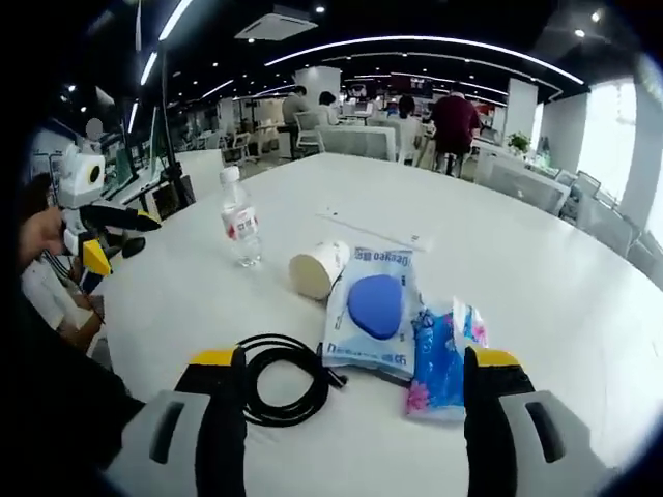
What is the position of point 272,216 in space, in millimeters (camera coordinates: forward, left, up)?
(535, 199, 92)

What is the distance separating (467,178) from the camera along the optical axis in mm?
2702

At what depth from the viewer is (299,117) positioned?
271.2 cm

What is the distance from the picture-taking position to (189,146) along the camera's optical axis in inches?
143.98

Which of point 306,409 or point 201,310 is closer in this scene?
point 306,409

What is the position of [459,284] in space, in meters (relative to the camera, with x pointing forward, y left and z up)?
(0.350, -0.193, -0.056)

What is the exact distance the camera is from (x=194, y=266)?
1.225 feet

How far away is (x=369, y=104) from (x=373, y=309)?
383.1cm

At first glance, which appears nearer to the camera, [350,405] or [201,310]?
[350,405]

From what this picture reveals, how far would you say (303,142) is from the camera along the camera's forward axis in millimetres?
2930

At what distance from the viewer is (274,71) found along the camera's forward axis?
4.10 meters

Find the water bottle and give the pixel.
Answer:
(239, 220)

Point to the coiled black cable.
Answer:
(285,378)

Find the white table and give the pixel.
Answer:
(539,238)

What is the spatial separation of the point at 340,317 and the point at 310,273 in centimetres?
7.5

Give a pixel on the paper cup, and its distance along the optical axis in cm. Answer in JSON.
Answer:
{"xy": [319, 269], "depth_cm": 29.3}

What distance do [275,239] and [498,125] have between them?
5627mm

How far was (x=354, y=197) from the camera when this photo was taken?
0.63 m

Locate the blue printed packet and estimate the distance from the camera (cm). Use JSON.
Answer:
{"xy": [443, 357], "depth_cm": 20.8}

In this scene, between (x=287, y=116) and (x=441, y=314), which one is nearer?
(x=441, y=314)

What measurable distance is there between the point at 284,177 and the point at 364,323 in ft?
2.32

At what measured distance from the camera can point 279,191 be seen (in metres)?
0.68
